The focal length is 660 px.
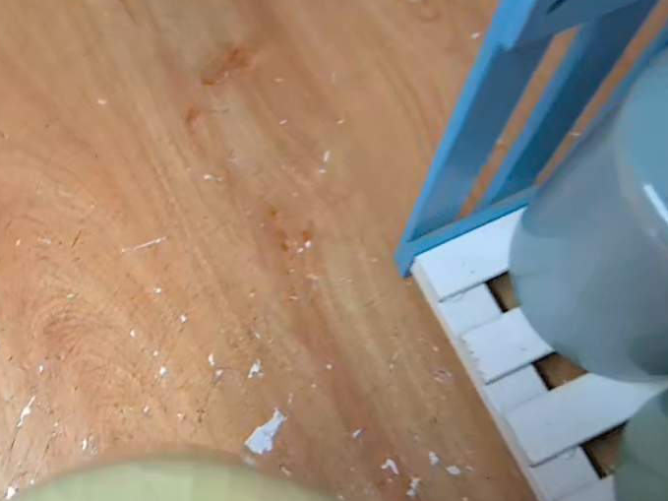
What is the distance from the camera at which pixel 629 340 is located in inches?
9.67

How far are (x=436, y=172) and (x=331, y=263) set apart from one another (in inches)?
2.78

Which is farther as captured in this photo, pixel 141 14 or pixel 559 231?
pixel 141 14

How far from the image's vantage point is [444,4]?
1.164 ft

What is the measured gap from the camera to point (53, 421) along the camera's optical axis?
0.252 meters

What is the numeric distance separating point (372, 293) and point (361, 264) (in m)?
0.013

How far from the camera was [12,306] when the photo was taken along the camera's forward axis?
0.267 metres

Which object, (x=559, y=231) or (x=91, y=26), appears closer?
(x=559, y=231)

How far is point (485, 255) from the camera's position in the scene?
0.286 m

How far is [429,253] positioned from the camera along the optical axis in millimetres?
283

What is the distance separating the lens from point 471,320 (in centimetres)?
27.9

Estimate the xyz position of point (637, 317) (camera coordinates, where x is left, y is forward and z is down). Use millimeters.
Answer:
(-89, 232, 20)

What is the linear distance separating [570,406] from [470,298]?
0.050 meters

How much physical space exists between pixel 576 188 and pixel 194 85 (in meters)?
0.177

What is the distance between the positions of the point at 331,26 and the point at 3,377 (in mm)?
222

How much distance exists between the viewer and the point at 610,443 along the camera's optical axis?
0.900ft

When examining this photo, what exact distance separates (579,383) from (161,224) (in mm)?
178

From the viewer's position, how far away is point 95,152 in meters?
0.301

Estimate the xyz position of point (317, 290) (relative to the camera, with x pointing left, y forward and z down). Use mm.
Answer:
(10, 290, 17)

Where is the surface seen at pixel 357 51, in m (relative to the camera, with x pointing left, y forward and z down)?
(-0.007, 0.339, -0.089)
